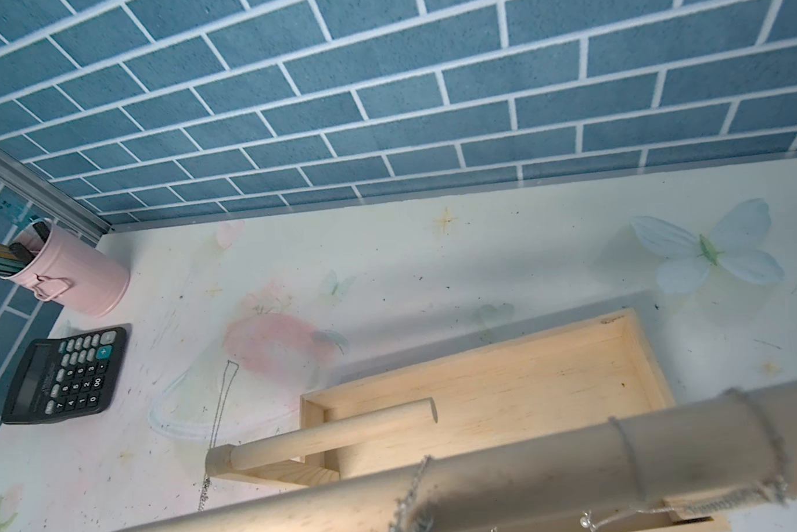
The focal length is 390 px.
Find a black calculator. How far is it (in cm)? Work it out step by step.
Location: (63, 384)
Endpoints: (10, 386), (119, 368)
Size in the image = sqrt((119 - 10)^2 + (386 - 368)^2) = 110 px
True size ≈ 15.7 cm
Depth = focal length * true size / size in the image = 390 * 15.7 / 110 = 55.7 cm
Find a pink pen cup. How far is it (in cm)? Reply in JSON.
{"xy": [71, 274], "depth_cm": 55.0}
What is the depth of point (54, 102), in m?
0.501
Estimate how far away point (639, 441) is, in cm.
9.2
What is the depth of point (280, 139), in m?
0.489
